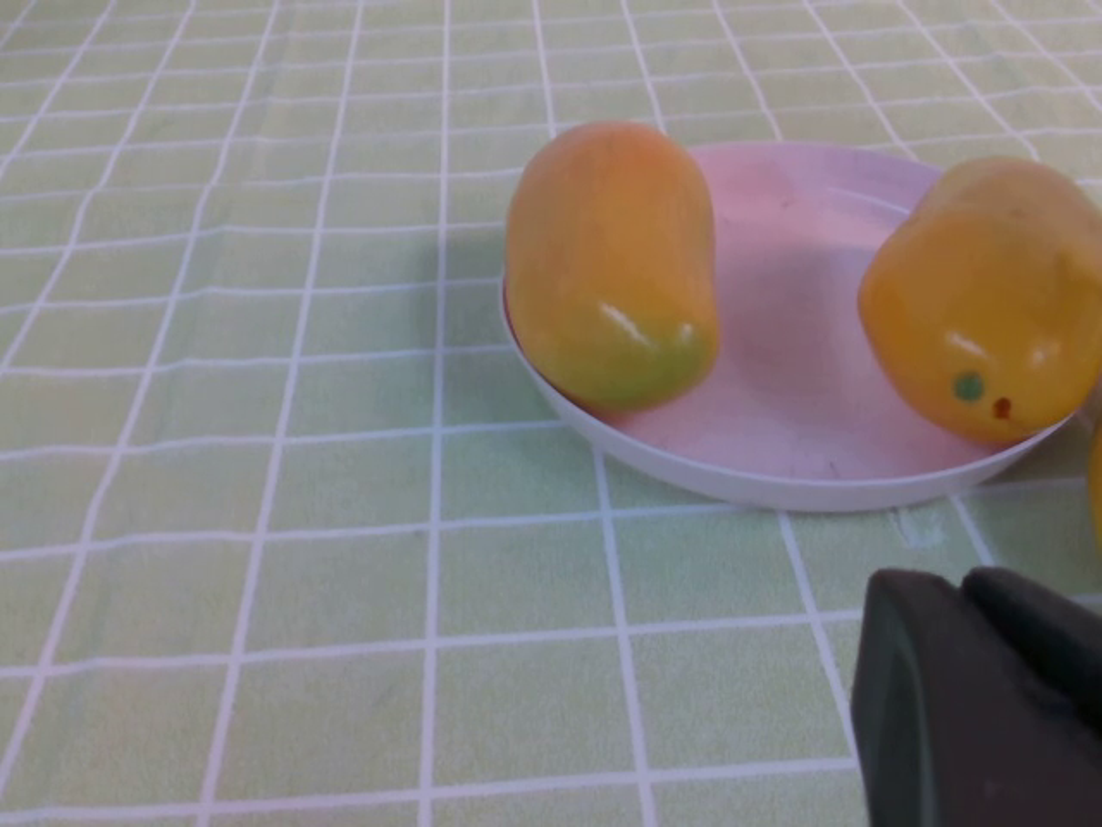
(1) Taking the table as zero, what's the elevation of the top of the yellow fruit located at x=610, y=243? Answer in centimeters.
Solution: about 6.3 centimeters
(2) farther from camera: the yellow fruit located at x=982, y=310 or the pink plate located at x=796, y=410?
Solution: the pink plate
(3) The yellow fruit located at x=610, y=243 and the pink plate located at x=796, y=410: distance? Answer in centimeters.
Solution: about 8.0 centimeters
